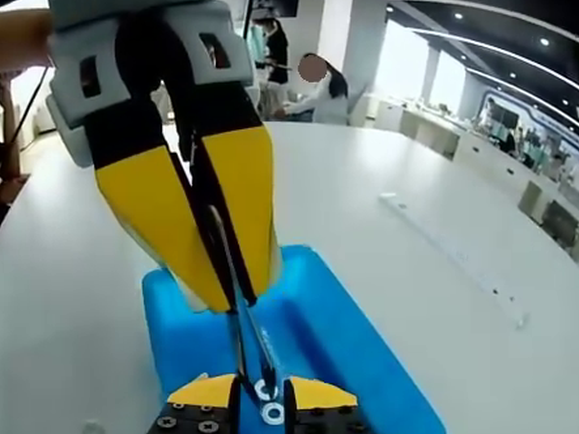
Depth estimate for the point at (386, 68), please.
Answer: 397.0 cm.
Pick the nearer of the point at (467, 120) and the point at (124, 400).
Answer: The point at (124, 400).
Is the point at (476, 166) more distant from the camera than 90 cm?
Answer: Yep.
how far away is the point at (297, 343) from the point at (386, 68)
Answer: 487.9 cm.
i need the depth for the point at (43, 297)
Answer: 16.5 cm.
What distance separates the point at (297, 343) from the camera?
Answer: 18.5 cm.
